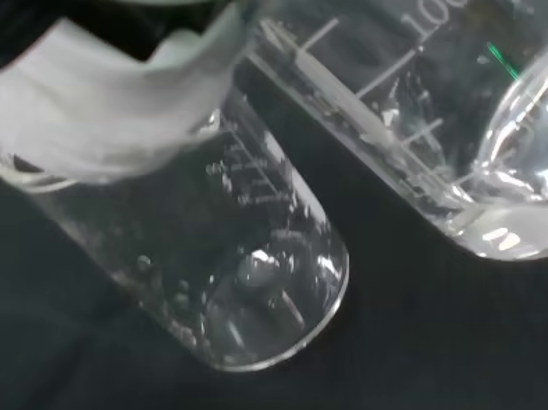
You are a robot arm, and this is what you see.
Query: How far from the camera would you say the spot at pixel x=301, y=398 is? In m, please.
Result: Estimated at 0.253 m.
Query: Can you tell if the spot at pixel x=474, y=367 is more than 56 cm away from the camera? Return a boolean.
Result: false
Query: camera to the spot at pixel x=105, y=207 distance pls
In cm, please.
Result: It's about 22.9 cm away.
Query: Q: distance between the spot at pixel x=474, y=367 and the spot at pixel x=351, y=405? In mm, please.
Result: About 37 mm.
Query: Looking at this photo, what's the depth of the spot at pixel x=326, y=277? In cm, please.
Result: Around 26.8 cm.
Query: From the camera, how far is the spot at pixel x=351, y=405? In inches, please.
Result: About 9.5 in.
